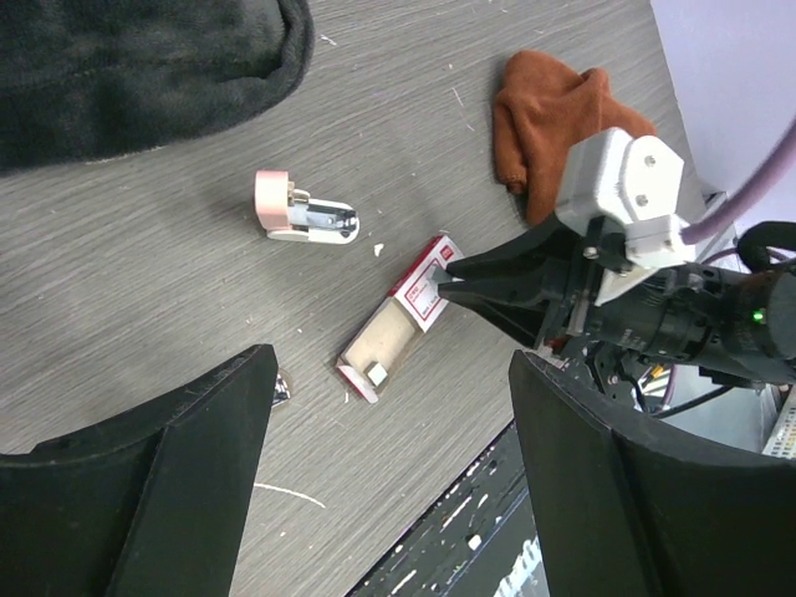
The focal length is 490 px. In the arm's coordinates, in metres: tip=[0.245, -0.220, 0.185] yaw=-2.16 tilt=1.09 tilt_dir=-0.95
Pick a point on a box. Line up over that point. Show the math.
Box: at (411, 310)
Where the gripper would land: (228, 349)
Error right in the image ≈ 0.124 m
Error up in the image ≈ 0.030 m
Image right, in the arm's axes = (cos(yaw), sin(yaw)) = (cos(-2.16), sin(-2.16)) = (-0.556, -0.831)
Image up, in the arm's axes = (-sin(yaw), cos(yaw)) = (0.831, -0.556)
Move = error right · image right + error up · image up = 0.124 · (-0.556, -0.831) + 0.030 · (0.831, -0.556) = (-0.044, -0.120) m
New position = tip + move = (0.245, -0.220) + (-0.044, -0.120) = (0.201, -0.340) m
Distance to move = √((-0.044)² + (-0.120)²) = 0.128 m
Lined up already (within 0.02 m)? 0.128 ≥ 0.02, so no
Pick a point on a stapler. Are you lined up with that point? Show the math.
Stapler: at (305, 224)
Where the gripper would land: (228, 349)
Error right in the image ≈ 0.038 m
Error up in the image ≈ 0.078 m
Image right, in the arm's axes = (cos(yaw), sin(yaw)) = (cos(-2.16), sin(-2.16)) = (-0.556, -0.831)
Image up, in the arm's axes = (-sin(yaw), cos(yaw)) = (0.831, -0.556)
Move = error right · image right + error up · image up = 0.038 · (-0.556, -0.831) + 0.078 · (0.831, -0.556) = (0.044, -0.075) m
New position = tip + move = (0.245, -0.220) + (0.044, -0.075) = (0.289, -0.295) m
Distance to move = √(0.044² + (-0.075)²) = 0.087 m
Lined up (within 0.02 m)? 0.087 ≥ 0.02, so no
